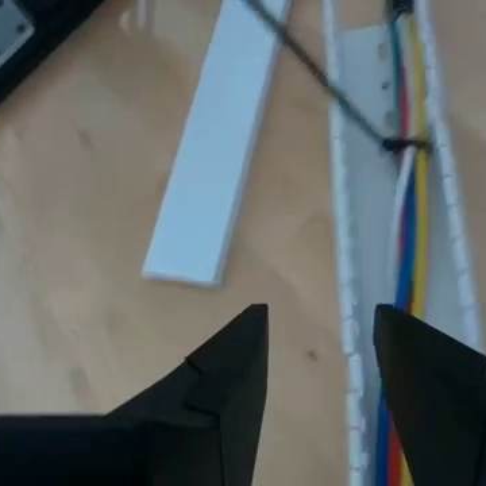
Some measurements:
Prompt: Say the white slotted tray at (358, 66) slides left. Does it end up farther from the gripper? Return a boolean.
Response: False

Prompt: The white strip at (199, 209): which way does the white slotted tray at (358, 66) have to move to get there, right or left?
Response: Left.

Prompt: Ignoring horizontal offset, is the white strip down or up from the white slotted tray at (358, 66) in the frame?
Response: Down.

